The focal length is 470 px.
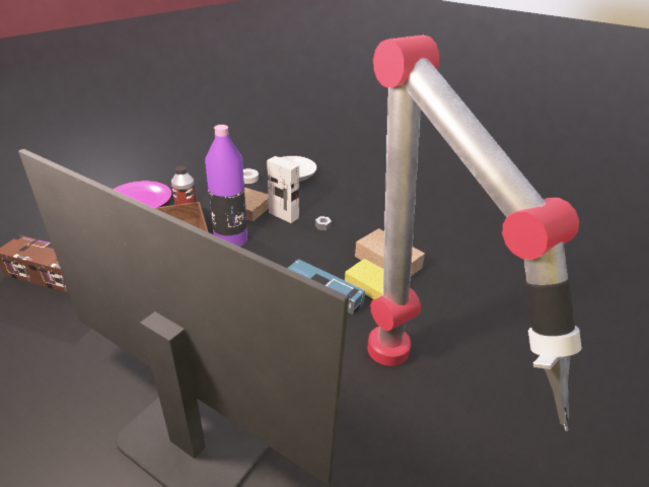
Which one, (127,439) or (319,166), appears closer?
(127,439)

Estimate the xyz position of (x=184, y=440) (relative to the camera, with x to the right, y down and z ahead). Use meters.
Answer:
(-0.219, 0.307, 0.736)

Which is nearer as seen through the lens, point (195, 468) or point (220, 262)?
point (220, 262)

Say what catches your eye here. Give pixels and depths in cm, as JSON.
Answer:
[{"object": "box", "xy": [283, 189], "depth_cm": 129.1}, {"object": "bottle", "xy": [226, 189], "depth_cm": 112.6}, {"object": "monitor", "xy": [199, 334], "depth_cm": 59.9}]

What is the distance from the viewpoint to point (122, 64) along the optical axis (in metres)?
2.53

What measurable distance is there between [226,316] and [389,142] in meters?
0.37

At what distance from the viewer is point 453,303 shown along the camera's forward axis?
1089 millimetres

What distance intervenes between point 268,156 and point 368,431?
3.637 feet

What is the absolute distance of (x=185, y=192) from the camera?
1.33m

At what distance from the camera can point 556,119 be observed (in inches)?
83.61

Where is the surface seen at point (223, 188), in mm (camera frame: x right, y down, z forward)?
(-240, -131, 1123)

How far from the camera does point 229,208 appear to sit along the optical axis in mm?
1157

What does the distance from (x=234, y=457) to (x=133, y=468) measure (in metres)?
0.16

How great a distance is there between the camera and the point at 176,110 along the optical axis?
2.02 m

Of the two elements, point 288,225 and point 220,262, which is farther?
point 288,225

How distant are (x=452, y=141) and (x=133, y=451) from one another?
2.236ft

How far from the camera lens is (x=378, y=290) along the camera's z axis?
41.62 inches

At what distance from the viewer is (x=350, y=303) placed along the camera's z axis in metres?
1.03
